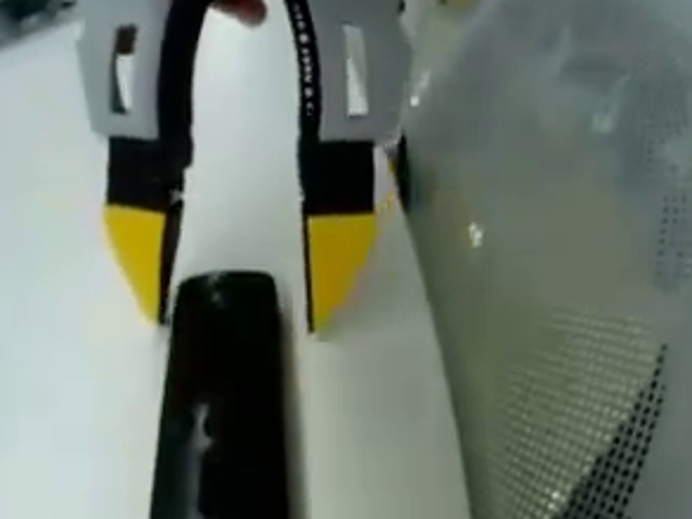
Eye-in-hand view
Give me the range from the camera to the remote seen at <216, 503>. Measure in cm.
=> 10.9 centimetres
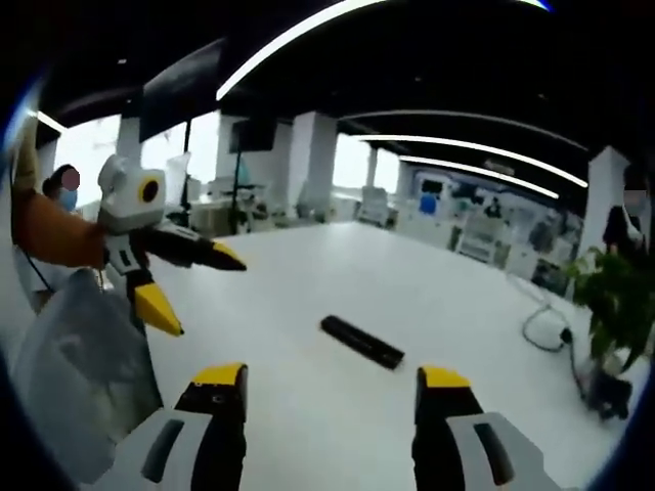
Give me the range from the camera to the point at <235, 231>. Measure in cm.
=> 207.6 centimetres
